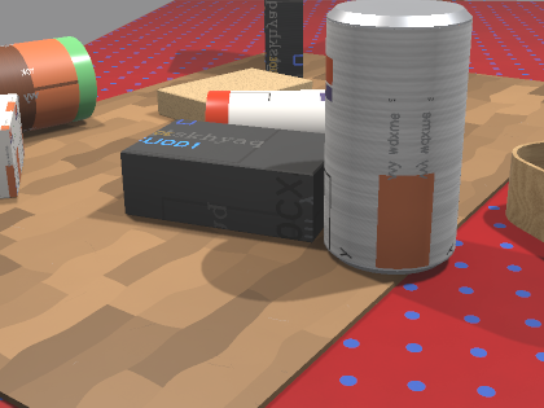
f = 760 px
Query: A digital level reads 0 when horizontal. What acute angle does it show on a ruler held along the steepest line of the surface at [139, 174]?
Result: Around 90°
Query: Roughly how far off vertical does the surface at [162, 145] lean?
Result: Around 90°
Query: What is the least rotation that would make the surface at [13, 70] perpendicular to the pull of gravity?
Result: Around 53°
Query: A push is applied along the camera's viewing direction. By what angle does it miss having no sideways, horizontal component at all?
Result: Around 67°
